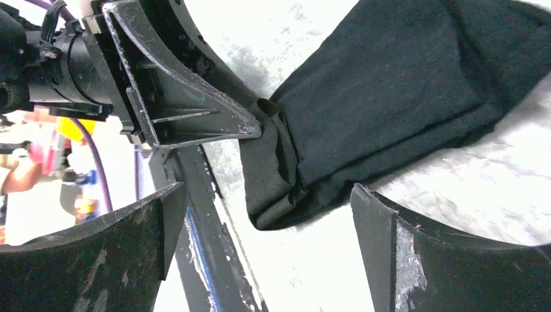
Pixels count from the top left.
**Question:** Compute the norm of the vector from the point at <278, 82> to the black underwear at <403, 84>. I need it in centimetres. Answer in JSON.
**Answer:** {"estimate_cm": 11.7}

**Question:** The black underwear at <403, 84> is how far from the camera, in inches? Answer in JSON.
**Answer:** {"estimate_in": 5.7}

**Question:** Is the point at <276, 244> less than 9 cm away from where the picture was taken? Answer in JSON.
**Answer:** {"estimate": false}

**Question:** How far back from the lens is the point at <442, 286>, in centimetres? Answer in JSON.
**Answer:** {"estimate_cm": 6.7}

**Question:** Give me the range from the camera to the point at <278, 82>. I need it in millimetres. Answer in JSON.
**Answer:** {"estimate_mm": 239}

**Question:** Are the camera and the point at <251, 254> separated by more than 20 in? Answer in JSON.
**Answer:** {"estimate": false}

